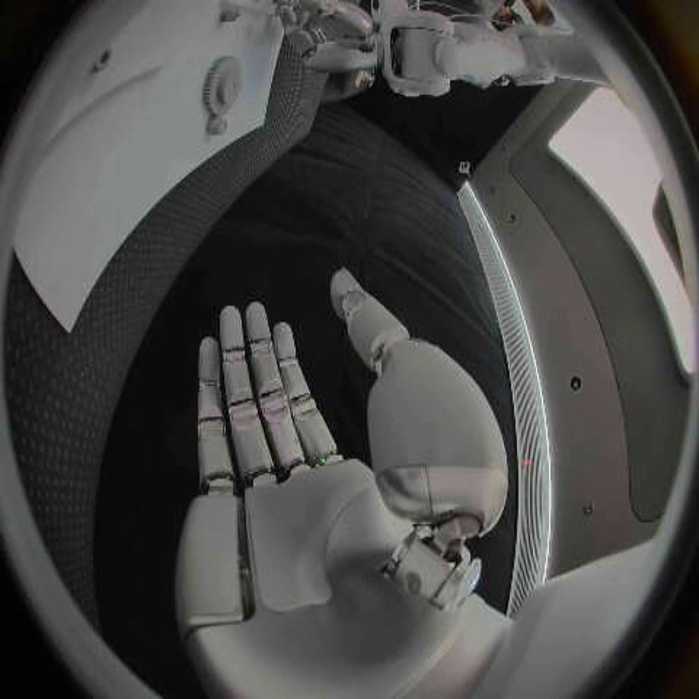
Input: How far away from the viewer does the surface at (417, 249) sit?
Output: 935 millimeters.
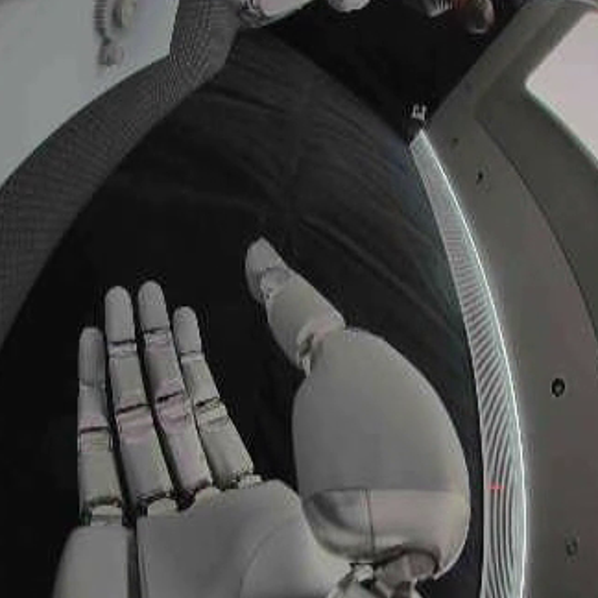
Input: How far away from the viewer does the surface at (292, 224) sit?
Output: 818 millimeters.
